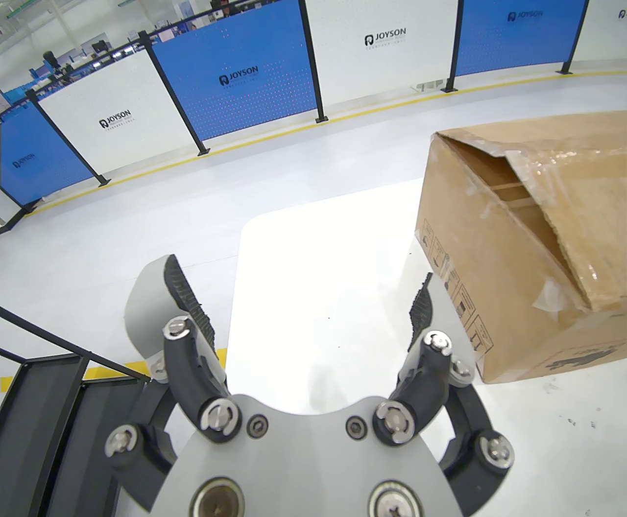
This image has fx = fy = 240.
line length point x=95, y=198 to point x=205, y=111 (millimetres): 1643
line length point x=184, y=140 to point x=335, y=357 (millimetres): 3131
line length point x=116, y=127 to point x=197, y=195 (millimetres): 1466
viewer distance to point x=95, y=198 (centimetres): 261
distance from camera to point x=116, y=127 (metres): 2.45
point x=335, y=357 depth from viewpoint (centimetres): 28
